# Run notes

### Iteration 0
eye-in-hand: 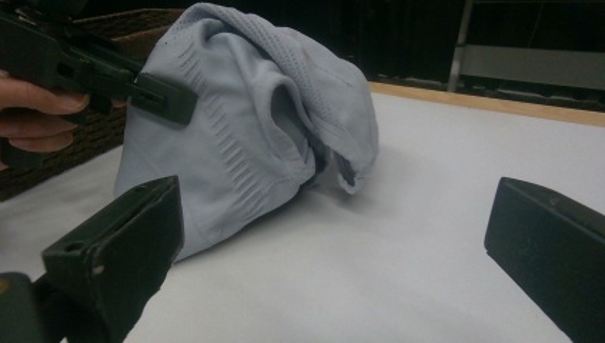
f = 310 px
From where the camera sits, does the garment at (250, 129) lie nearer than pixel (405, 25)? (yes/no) yes
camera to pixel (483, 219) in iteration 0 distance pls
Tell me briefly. It's roughly 246mm from the lens.
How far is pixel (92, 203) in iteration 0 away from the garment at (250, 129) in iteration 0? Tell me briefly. 200mm

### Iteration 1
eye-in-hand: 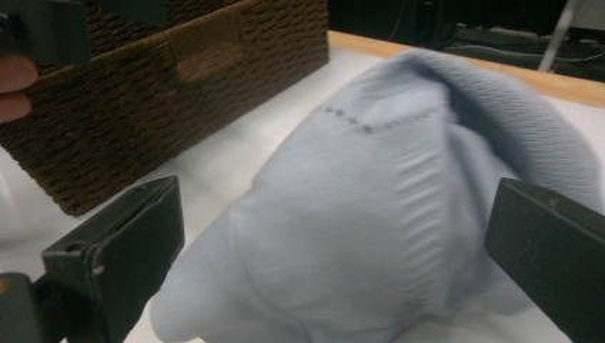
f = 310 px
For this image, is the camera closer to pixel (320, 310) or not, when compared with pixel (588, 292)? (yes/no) no

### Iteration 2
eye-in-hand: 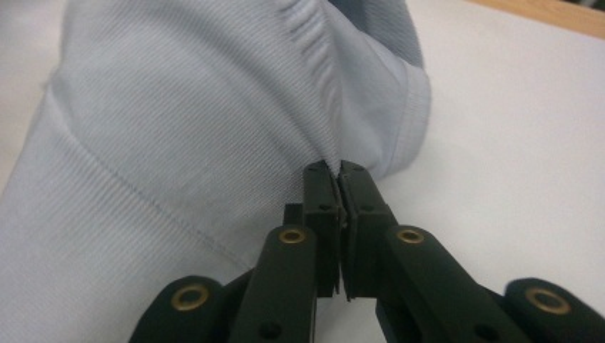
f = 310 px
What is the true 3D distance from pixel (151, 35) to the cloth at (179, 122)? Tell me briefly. About 27mm.

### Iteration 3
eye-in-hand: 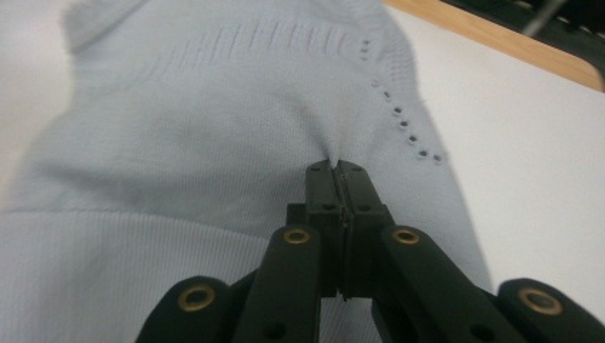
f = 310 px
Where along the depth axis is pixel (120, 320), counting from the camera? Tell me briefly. It's roughly 124mm from the lens.
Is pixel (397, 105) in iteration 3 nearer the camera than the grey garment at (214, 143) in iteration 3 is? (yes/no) no
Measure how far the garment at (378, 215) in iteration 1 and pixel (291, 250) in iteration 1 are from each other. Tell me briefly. Looks like 36mm.
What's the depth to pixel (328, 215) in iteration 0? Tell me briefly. Somewhere near 263mm.
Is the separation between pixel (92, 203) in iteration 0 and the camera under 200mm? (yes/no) no
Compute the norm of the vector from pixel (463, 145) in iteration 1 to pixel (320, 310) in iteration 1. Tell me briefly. I get 91mm.
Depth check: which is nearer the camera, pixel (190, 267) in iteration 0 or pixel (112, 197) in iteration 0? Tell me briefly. Pixel (190, 267) in iteration 0 is closer to the camera.
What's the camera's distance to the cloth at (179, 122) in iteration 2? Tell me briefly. It's about 90mm away.
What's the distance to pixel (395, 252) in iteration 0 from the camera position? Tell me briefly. The camera is 226mm from pixel (395, 252) in iteration 0.
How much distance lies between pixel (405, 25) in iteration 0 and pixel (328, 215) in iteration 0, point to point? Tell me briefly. About 2014mm, straight-line.
